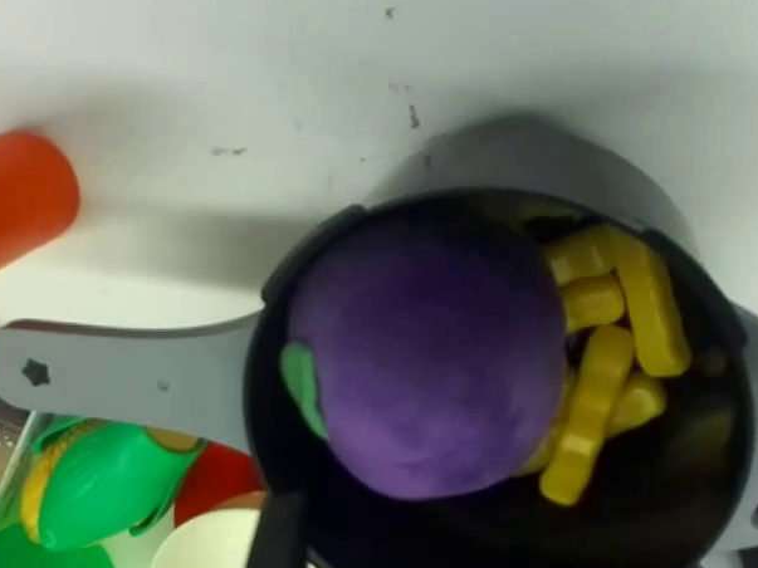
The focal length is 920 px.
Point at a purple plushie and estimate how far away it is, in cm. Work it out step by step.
Location: (426, 308)
Opposite edges: (285, 374), (565, 331)
Size in pixels = sqrt((565 - 285)^2 + (374 - 331)^2) = 283 px
Physical size: about 6.4 cm
Depth = focal length * physical size / size in pixels = 920 * 6.4 / 283 = 20.8 cm
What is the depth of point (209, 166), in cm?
28.1
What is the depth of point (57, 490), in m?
0.29
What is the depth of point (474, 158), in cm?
21.4
